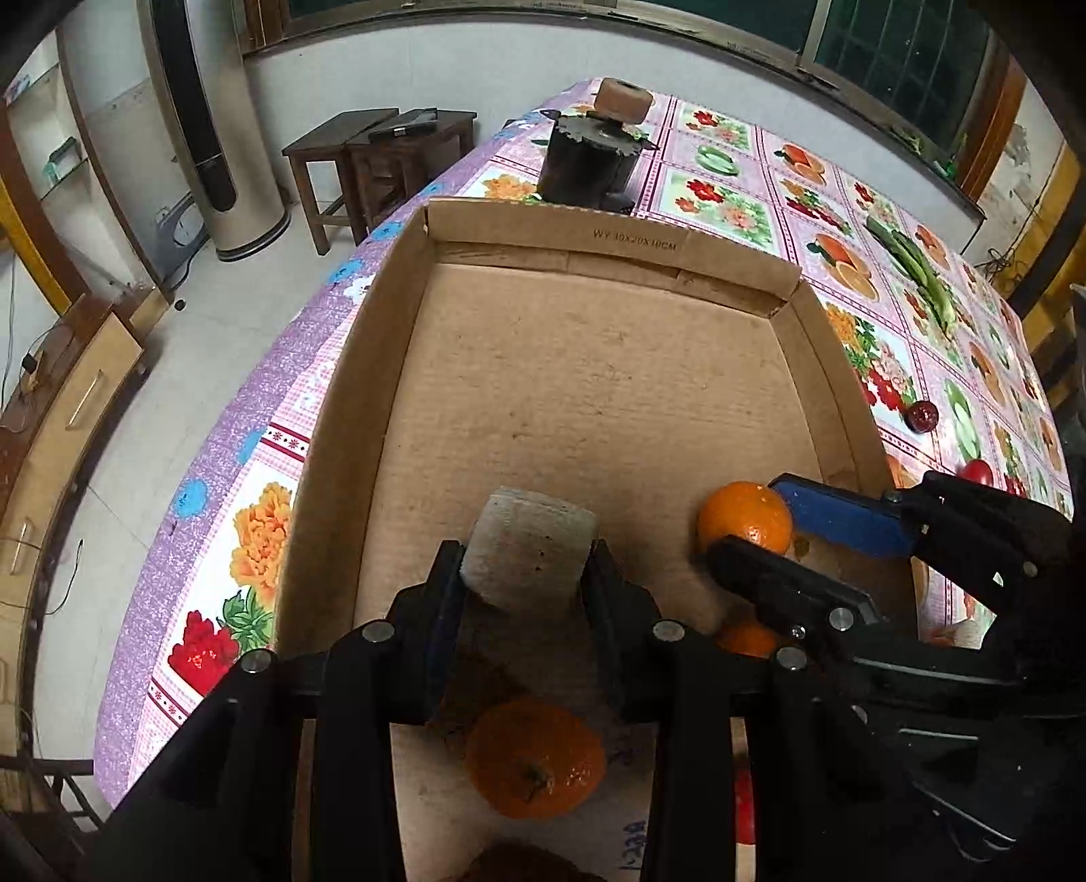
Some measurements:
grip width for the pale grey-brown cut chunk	1.2 inches
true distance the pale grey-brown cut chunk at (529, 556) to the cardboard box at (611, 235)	6.2 inches
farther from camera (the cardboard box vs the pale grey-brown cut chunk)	The cardboard box
